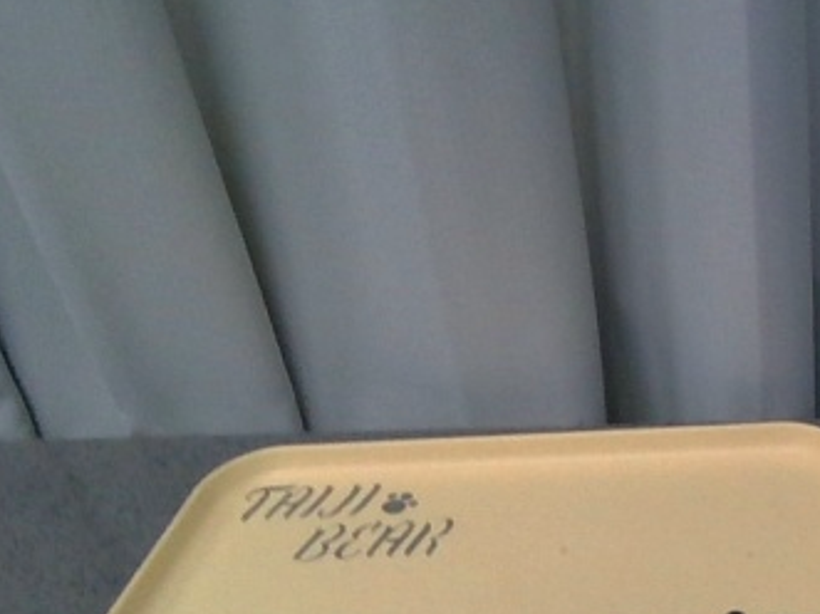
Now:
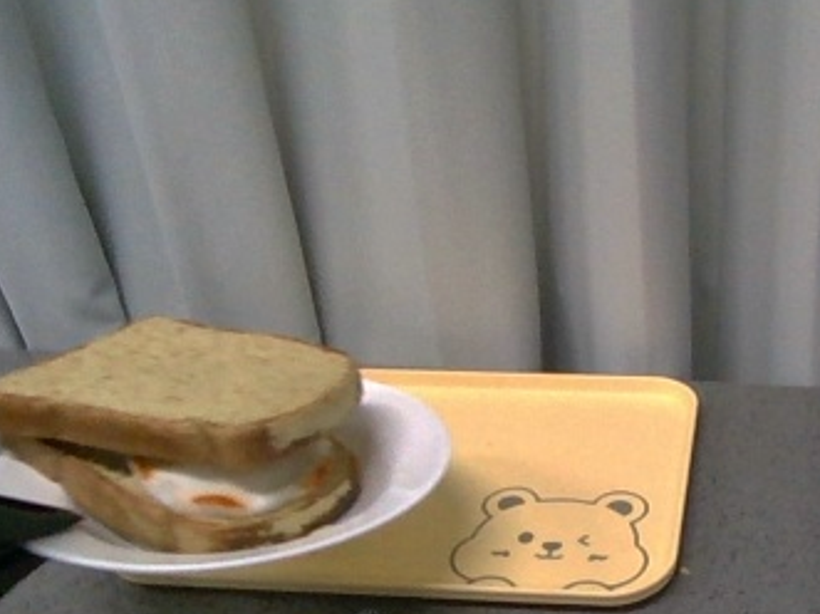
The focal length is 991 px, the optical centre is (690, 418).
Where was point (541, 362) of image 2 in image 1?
[606, 409]
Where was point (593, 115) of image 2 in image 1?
[677, 50]
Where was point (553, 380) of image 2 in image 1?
[641, 438]
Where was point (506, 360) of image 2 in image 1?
[562, 411]
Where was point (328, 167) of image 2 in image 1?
[286, 160]
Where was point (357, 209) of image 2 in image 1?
[335, 218]
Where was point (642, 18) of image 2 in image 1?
out of view
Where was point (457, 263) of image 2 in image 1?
[486, 286]
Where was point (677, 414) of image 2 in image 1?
out of view
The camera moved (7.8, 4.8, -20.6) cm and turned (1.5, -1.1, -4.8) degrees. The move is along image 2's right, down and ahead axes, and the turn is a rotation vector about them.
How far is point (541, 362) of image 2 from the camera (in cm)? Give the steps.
Same point in image 1: (606, 409)
Lens distortion: small
Without the rotation = (606, 409) rotated by (-1.5, 1.1, 4.8) degrees = (625, 429)
Shift in x = 625 - 541 = 84 px
Pixels from centre = 625 - 690 = -65 px
Depth = (focal length · move right - pixels from centre · move ahead) / shift = (991 · 7.8 - (-65) · (-20.6)) / 84 = (7729.8 - 1339) / 84 = 6390.8 / 84 = 76.1 cm
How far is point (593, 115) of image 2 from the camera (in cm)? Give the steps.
Same point in image 1: (677, 50)
Lens distortion: small
Without the rotation = (677, 50) rotated by (-1.5, 1.1, 4.8) degrees = (726, 80)
Shift in x = 726 - 593 = 133 px
Pixels from centre = 726 - 690 = 36 px
Depth = (focal length · move right - pixels from centre · move ahead) / shift = (991 · 7.8 - 36 · (-20.6)) / 133 = (7729.8 - (-741.6)) / 133 = 8471.4 / 133 = 63.7 cm
